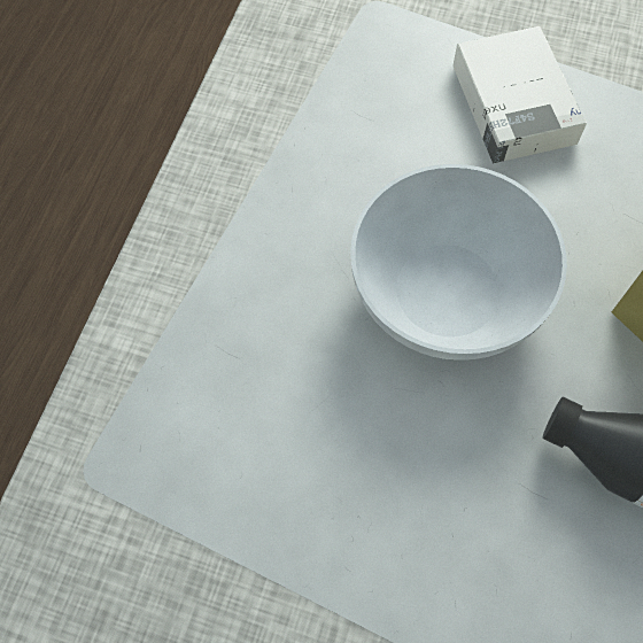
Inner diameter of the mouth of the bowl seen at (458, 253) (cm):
14
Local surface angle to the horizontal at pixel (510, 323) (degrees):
48
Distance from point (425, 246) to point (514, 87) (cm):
15
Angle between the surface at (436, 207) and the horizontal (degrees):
54
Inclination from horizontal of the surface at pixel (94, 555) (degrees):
0
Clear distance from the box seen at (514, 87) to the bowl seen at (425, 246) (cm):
5
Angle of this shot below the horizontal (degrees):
66
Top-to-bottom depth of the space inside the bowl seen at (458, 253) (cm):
5
